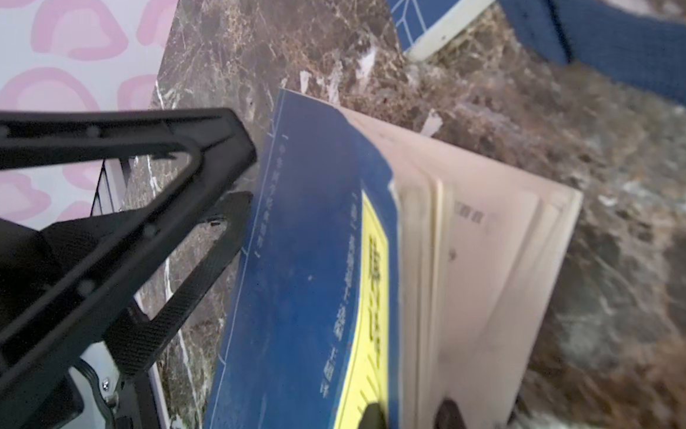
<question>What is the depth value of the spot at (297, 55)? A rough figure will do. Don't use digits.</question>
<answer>eighteen centimetres</answer>
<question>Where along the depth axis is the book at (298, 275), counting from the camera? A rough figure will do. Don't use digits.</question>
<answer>fifteen centimetres</answer>
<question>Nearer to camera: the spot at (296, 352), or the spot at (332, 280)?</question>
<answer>the spot at (332, 280)</answer>
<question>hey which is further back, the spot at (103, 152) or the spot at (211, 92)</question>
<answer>the spot at (211, 92)</answer>
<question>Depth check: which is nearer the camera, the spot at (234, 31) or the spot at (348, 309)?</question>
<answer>the spot at (348, 309)</answer>
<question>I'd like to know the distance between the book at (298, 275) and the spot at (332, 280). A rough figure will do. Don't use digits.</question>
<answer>two centimetres</answer>
